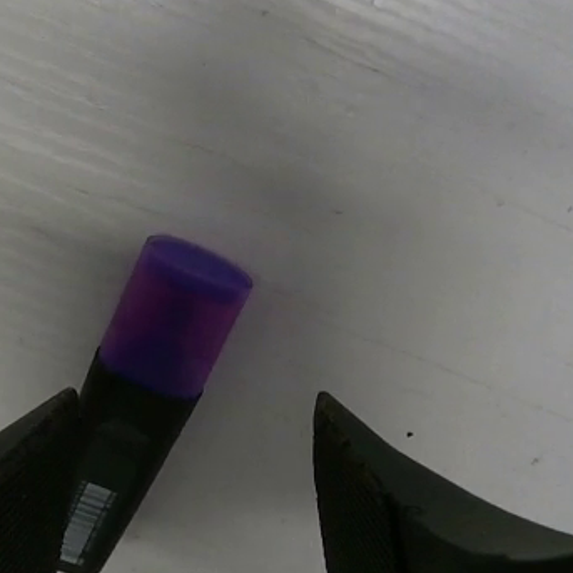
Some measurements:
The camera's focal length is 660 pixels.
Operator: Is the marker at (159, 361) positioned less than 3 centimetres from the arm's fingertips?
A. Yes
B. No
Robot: A.
